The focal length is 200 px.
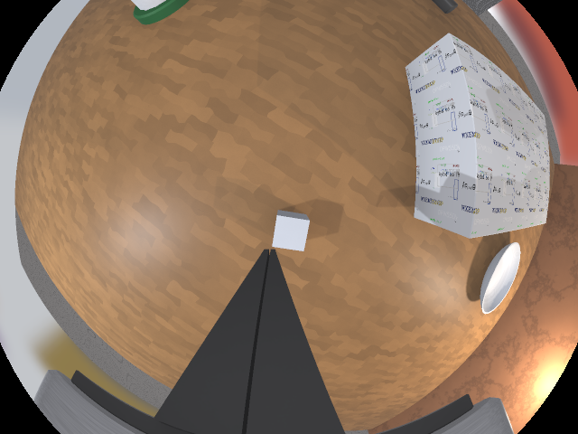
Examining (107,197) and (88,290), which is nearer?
(107,197)

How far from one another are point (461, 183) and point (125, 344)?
19.64 inches

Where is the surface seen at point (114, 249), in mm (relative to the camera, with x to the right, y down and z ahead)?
(-218, 40, 173)

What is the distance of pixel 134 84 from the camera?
0.447ft

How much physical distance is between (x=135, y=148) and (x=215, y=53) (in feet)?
0.414

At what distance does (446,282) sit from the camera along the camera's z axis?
0.634ft

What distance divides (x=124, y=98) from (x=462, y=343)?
27.21 inches

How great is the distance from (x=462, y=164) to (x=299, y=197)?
0.139 metres

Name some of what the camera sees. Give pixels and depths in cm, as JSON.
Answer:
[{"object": "box", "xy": [471, 146], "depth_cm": 8.8}, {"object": "bowl", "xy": [499, 277], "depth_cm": 19.7}, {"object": "cube", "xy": [291, 231], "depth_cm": 14.7}]

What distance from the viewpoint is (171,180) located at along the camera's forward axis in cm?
16.1

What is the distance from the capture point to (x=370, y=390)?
23.8cm

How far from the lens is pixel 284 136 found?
157 mm

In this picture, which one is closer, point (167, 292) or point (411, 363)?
point (167, 292)

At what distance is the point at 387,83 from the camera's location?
146mm

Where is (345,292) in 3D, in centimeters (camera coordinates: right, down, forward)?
(5.9, 7.8, 18.8)

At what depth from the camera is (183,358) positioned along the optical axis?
0.686 feet

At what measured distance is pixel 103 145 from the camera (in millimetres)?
148

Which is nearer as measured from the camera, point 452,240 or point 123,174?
point 123,174
